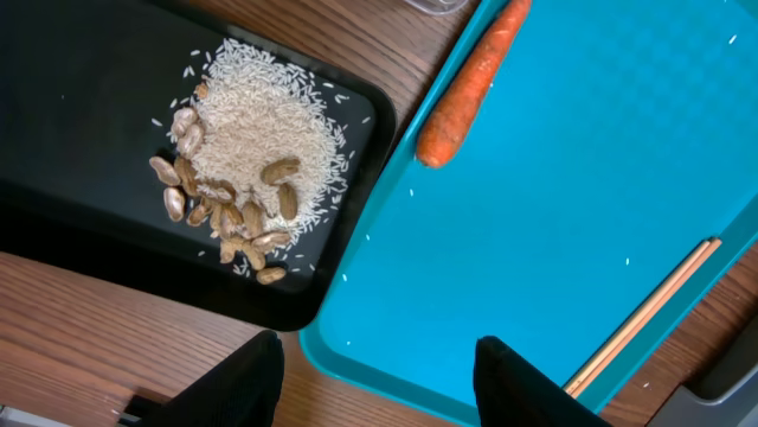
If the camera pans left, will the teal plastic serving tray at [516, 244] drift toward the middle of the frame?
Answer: no
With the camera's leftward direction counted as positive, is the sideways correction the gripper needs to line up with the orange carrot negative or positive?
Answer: negative
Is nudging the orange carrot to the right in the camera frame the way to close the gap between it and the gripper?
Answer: no
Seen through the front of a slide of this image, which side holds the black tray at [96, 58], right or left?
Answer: left
